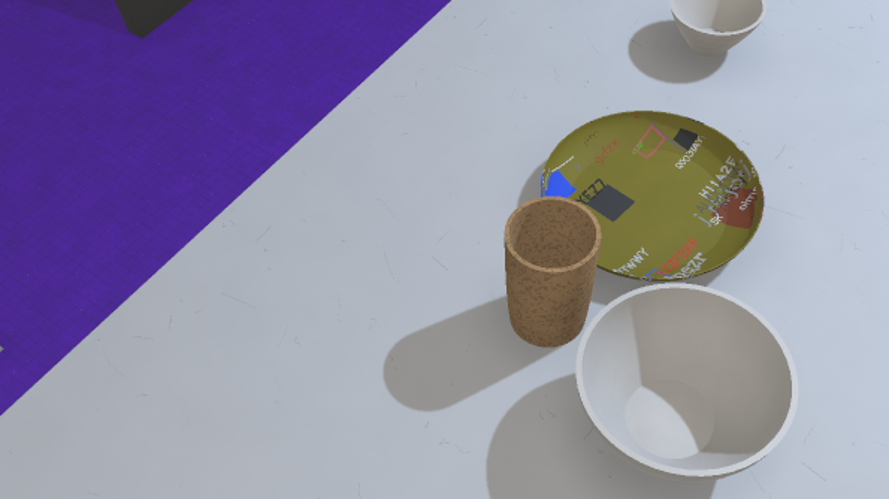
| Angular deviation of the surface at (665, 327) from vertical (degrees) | 29 degrees |
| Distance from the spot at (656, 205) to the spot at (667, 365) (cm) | 14.5cm |
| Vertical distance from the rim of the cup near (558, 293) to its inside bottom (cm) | 8.9cm |
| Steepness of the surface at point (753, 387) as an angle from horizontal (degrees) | 59 degrees |
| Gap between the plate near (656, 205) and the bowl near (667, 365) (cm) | 4.3cm |
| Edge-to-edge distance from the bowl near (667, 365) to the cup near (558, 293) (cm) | 1.9cm |
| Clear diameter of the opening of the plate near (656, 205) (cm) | 16.3cm |
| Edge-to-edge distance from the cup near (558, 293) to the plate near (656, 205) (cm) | 1.4cm |
